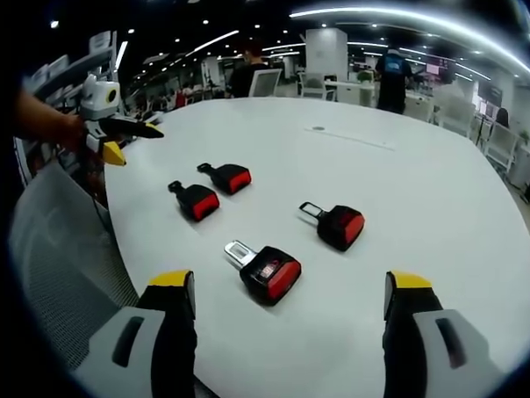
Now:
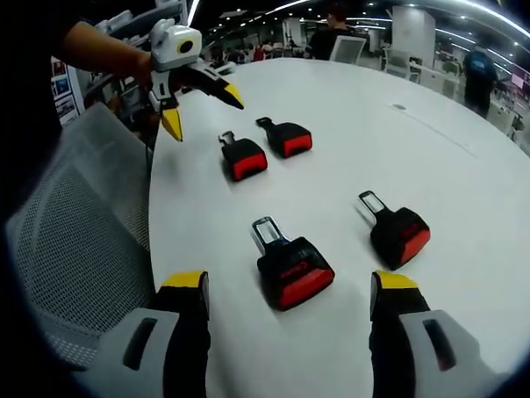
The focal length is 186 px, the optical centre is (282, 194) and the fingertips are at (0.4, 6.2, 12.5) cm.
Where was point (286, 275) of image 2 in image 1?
[266, 273]
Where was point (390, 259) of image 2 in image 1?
[339, 245]
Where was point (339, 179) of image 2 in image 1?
[280, 200]
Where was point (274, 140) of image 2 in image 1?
[218, 181]
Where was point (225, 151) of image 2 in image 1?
[181, 198]
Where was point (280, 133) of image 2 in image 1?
[222, 174]
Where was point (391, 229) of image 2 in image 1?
[331, 222]
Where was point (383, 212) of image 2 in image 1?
[321, 214]
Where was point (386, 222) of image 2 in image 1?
[326, 220]
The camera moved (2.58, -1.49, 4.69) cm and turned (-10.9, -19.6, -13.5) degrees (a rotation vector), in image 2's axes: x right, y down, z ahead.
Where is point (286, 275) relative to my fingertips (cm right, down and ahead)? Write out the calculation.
Match in image 1: (266, 273)
Lens distortion: small
Without the rotation = (266, 273) rotated by (10.9, 19.6, 13.5) degrees = (316, 237)
Disparity in y = 237 - 275 = -38 px
Pixels from centre = 237 - 194 = 43 px
Depth = (focal length * move down - pixels from centre * move ahead) / disparity = (186 * (-1.49) - 43 * 4.69) / (-38) = (-277.14 - 201.67) / (-38) = -478.81 / (-38) = 12.6 cm
Right of the camera: about 0.3 cm
Down from the camera: about 5.9 cm
From the fingertips = (right, down, depth) - fingertips = (0.3, 5.9, 12.6) - (0.4, 6.2, 12.5) = (-0.1, -0.3, 0.1) cm
Between the fingers? yes
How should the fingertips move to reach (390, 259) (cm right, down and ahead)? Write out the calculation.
Match in image 1: (339, 245)
Lens distortion: too large to triangulate
Estimated depth: about 13.7 cm
Right of the camera: about 9.6 cm
Down from the camera: about 5.8 cm
From the fingertips = (right, down, depth) - fingertips = (9.6, 5.8, 13.7) - (0.4, 6.2, 12.5) = (9.2, -0.4, 1.2) cm
Between the fingers? no
